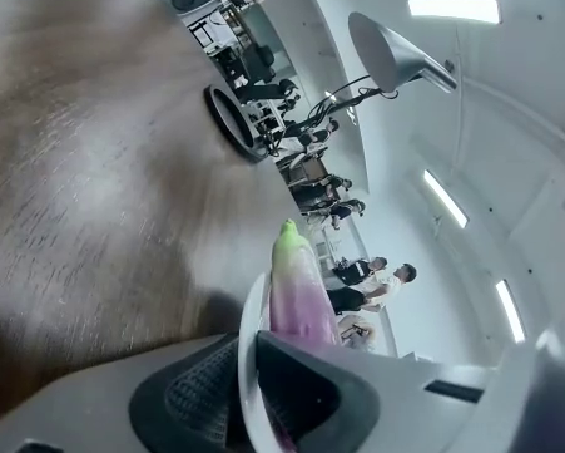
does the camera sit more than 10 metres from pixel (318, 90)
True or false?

False.

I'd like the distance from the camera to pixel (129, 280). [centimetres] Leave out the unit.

7.0

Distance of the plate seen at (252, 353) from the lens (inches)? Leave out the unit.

3.6

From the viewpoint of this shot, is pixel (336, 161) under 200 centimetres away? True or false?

False.

